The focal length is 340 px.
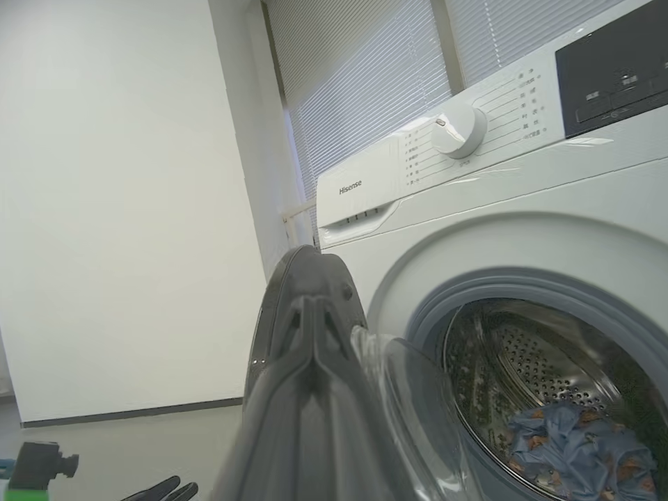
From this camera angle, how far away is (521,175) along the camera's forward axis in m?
0.33

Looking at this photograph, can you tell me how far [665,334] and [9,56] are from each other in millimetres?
2727

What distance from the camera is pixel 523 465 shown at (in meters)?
0.46

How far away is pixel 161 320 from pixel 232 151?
892 mm

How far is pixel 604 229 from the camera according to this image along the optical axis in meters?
0.29

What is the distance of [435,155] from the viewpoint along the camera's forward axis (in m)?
0.40

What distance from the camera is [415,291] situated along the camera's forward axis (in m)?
0.46

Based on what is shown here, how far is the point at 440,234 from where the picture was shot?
1.357ft

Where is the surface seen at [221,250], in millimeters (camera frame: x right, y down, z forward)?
(-511, -1, 1522)

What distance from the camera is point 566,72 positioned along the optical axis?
289mm

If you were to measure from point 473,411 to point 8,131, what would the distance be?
2.51m

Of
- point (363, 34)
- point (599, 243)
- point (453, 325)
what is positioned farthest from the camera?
point (363, 34)

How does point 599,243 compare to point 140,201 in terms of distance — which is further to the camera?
point 140,201

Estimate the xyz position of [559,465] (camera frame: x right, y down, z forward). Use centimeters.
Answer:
(28.9, 27.6, 44.9)

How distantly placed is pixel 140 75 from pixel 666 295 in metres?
1.92

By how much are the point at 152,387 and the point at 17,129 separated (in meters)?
1.61

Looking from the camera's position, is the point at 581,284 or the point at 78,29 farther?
the point at 78,29

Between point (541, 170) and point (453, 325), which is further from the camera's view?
point (453, 325)

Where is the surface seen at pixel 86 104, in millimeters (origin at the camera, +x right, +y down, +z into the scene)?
(-1251, -747, 1586)

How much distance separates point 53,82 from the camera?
1608 mm

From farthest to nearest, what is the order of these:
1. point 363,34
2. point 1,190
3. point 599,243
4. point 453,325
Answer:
point 1,190, point 363,34, point 453,325, point 599,243

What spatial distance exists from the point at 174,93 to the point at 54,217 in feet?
3.17

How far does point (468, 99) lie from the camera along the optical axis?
353mm
